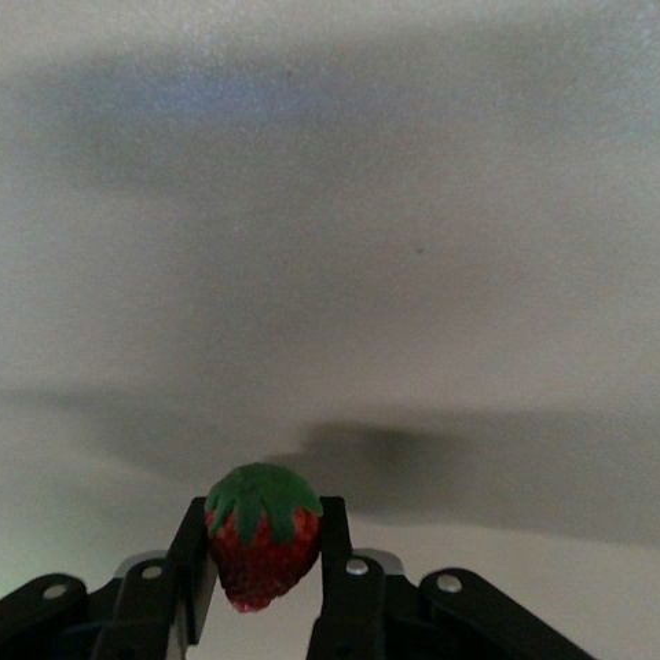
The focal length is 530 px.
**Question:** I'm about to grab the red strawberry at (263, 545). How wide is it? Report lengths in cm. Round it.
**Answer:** Maybe 3 centimetres.

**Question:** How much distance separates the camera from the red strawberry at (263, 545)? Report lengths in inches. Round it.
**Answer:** 5 inches or so.

